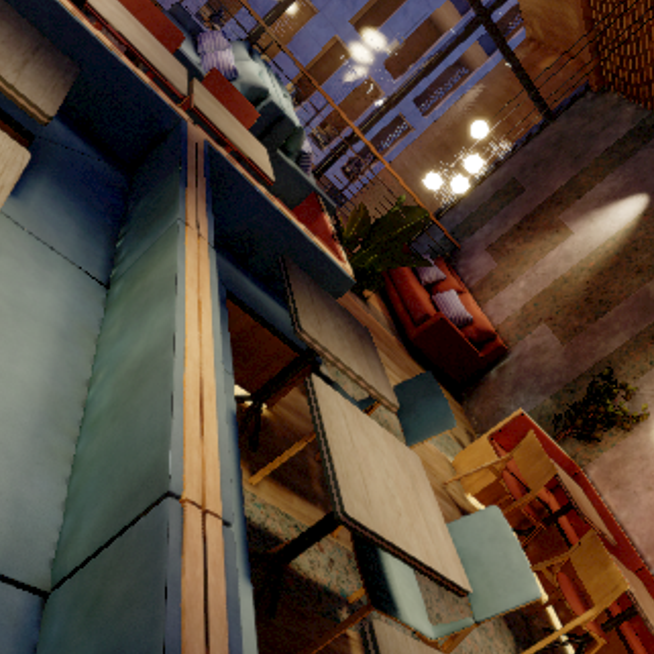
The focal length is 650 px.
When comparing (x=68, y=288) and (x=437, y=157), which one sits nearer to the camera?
(x=68, y=288)

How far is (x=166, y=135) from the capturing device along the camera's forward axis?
10.2 ft

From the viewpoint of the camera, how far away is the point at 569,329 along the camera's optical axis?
755 centimetres

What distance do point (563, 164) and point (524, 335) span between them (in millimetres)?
3013

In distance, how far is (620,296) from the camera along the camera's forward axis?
288 inches

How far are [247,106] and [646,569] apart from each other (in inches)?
192

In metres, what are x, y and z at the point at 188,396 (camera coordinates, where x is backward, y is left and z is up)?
(-1.45, 0.31, -0.16)

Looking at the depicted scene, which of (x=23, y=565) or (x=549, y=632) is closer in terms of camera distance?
(x=23, y=565)

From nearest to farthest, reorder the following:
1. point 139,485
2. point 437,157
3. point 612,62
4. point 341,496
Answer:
point 139,485, point 341,496, point 612,62, point 437,157

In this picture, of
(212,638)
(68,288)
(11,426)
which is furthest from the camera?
(68,288)

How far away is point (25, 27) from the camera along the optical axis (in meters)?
2.35

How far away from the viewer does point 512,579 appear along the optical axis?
7.95ft

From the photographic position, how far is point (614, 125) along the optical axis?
916cm

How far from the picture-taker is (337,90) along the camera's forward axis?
26.3 m

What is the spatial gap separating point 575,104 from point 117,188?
29.7 feet

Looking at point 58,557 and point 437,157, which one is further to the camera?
point 437,157

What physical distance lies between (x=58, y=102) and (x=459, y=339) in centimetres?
618

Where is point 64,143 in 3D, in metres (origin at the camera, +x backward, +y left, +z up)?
(-2.80, 1.10, 0.76)

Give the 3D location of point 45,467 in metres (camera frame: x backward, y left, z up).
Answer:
(-1.49, 0.64, -0.32)

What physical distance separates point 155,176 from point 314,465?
180cm

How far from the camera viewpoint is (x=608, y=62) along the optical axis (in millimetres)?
9360

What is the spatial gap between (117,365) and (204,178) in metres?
1.23

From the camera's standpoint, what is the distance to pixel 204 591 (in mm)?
1079
